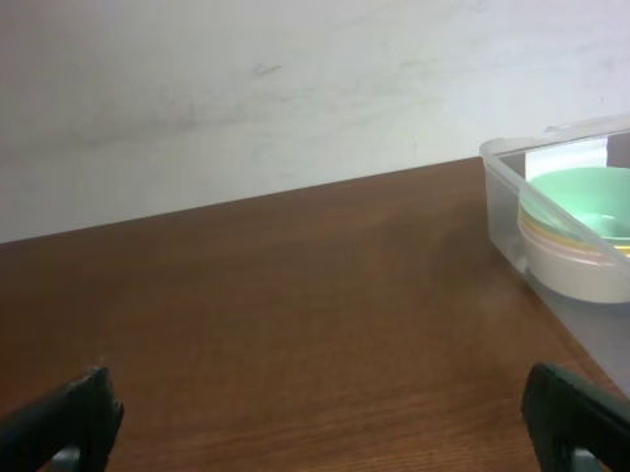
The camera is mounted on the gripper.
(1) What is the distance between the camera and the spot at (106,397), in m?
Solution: approximately 0.092 m
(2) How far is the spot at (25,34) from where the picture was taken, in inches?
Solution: approximately 20.9 in
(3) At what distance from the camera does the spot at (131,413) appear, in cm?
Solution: approximately 32.5 cm
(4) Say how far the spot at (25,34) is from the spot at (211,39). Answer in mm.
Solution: approximately 228 mm
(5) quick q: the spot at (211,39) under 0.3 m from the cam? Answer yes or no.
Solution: no
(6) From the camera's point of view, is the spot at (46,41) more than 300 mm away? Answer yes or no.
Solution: yes
